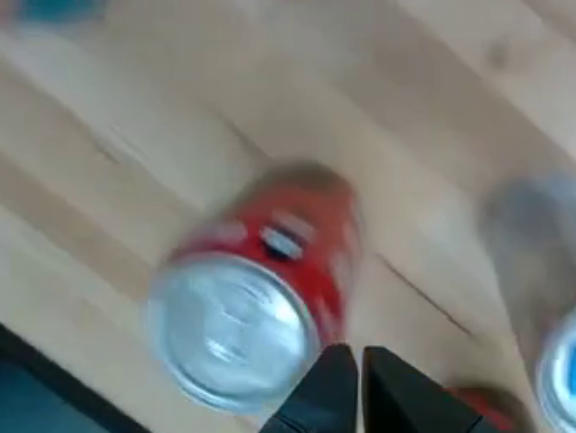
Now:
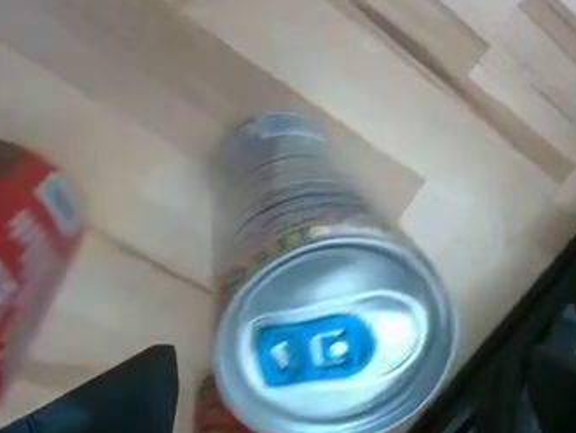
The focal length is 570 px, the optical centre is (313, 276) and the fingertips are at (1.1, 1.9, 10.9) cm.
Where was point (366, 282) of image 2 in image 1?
out of view
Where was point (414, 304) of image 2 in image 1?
out of view
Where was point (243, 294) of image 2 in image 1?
[572, 317]
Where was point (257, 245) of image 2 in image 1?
out of view
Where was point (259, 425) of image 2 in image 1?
[554, 426]
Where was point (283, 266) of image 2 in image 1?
out of view
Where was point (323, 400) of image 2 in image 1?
out of view
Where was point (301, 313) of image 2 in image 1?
out of view
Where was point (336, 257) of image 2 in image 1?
out of view
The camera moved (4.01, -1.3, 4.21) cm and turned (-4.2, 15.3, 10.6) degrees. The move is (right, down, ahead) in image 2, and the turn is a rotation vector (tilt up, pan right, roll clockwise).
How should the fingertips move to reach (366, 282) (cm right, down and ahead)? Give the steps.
Same point in image 1: out of view, so can't triangulate
Estimated depth ≈ 11.9 cm
Right of the camera = (x − centre x) × depth / focal length = (366 − 313) × 11.9 / 570 = 1.1 cm
Down from the camera = (y − centre y) × depth / focal length = (282 − 276) × 11.9 / 570 = 0.1 cm
From the fingertips = (right, down, depth) − fingertips = (1.1, 0.1, 11.9) − (1.1, 1.9, 10.9) = (0.0, -1.8, 1.0) cm
Between the fingers? no
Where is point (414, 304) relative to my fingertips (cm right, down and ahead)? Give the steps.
Same point in image 1: out of view, so can't triangulate
Estimated depth ≈ 12.3 cm
Right of the camera = (x − centre x) × depth / focal length = (414 − 313) × 12.3 / 570 = 2.2 cm
Down from the camera = (y − centre y) × depth / focal length = (304 − 276) × 12.3 / 570 = 0.6 cm
From the fingertips = (right, down, depth) − fingertips = (2.2, 0.6, 12.3) − (1.1, 1.9, 10.9) = (1.1, -1.3, 1.4) cm
Between the fingers? no
